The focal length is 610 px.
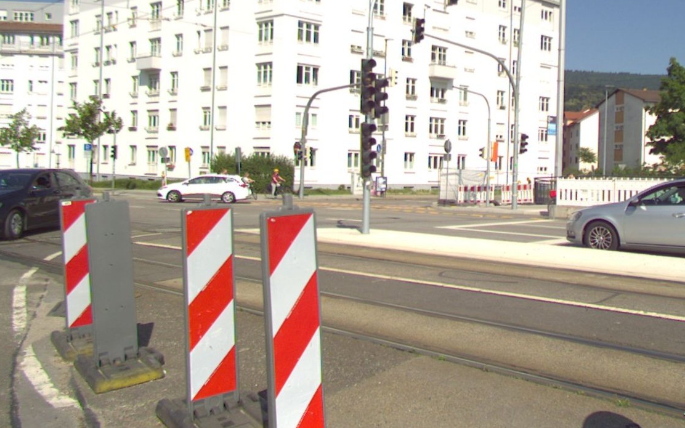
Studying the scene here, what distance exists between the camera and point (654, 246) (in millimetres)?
9874

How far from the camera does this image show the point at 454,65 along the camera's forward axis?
48.7 meters

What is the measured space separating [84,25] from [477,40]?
1402 inches

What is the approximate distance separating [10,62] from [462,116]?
188 feet

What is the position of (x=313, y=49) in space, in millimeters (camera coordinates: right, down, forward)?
(-1962, -11055, 42420)

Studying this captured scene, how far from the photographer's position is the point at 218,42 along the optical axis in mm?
45554

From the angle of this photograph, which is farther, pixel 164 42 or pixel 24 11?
pixel 24 11

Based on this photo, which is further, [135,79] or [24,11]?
[24,11]

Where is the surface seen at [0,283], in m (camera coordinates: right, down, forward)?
(-4.32, 0.83, 8.73)

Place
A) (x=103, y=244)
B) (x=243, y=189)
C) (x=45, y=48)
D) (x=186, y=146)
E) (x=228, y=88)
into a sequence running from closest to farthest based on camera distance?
(x=103, y=244)
(x=243, y=189)
(x=228, y=88)
(x=186, y=146)
(x=45, y=48)

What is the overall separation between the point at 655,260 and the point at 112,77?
5360 cm

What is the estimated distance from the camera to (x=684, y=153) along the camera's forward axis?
3356 cm

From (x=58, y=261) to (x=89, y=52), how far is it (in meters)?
52.9

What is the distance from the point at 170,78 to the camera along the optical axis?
49.8 metres

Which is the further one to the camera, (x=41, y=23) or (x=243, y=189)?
(x=41, y=23)

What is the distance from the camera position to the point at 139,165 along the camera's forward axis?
52.8 m

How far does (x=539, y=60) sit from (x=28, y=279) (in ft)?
173

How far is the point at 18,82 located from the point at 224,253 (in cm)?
7752

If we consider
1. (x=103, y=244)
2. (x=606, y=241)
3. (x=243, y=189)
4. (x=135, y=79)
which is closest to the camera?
(x=606, y=241)

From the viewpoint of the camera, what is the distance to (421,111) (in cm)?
4735

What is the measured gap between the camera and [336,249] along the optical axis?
11.3 m

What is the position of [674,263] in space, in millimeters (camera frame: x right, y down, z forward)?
(4972, 746, 8716)

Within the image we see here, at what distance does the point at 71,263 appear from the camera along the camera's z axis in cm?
1007
